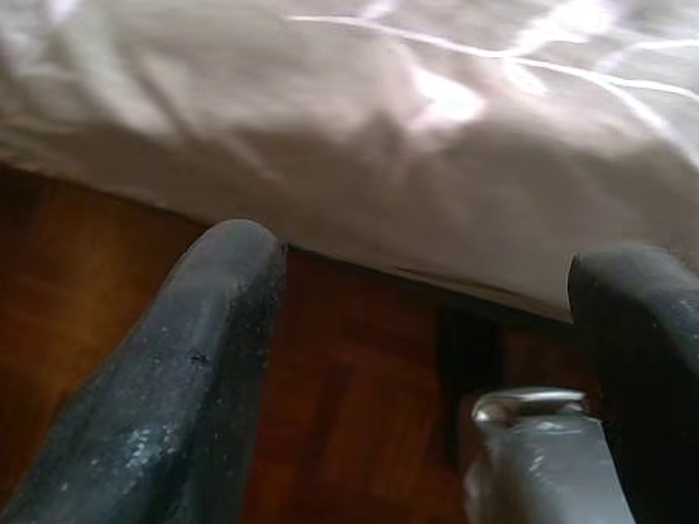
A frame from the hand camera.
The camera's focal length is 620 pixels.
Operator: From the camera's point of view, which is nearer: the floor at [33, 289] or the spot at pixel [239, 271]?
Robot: The spot at pixel [239, 271]
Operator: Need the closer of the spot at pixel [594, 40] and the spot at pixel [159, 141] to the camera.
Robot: The spot at pixel [594, 40]
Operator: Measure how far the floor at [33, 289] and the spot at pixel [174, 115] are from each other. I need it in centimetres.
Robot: 73.6 cm
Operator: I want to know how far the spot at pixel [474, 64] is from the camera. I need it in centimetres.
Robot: 23.3 cm
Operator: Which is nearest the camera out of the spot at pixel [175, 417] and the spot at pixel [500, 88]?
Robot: The spot at pixel [175, 417]
